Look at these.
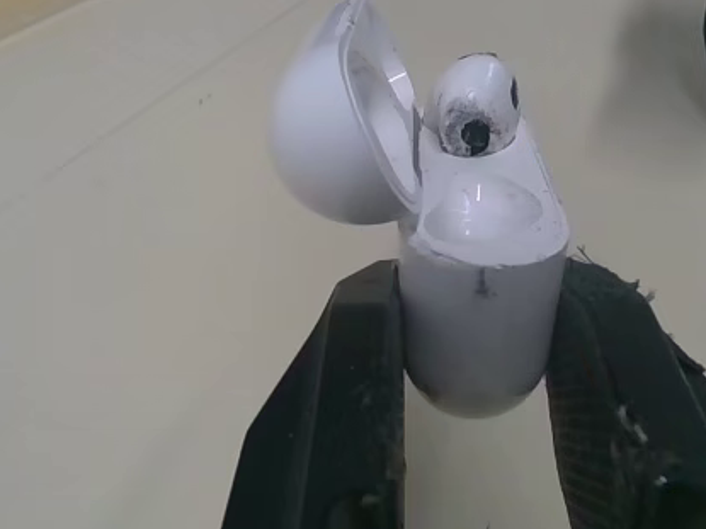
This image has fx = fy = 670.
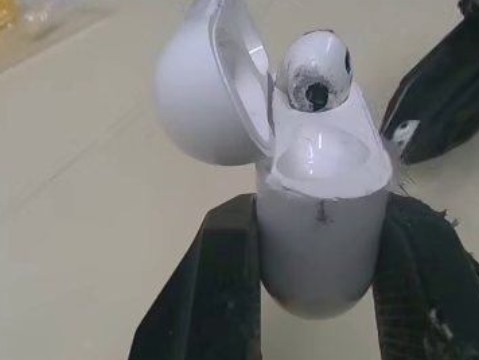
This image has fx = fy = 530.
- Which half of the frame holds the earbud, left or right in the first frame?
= right
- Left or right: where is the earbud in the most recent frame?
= right
